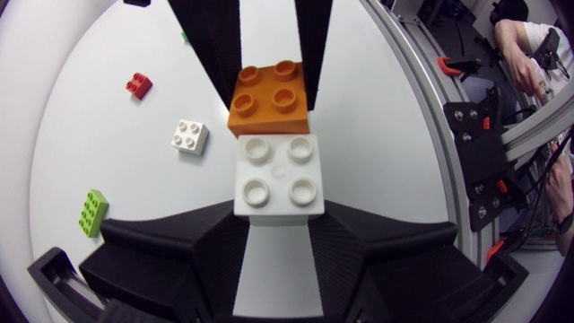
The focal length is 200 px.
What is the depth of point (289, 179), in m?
0.071
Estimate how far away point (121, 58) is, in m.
0.287
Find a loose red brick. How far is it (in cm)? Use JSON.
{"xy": [137, 84], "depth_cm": 23.4}
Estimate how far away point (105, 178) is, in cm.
20.8
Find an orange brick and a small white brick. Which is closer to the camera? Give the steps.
Orange brick: at (272, 97), depth ≈ 7.5 cm
Small white brick: at (191, 137), depth ≈ 20.1 cm
Compare the depths: 7.5 < 20.1
Closer to the camera: orange brick
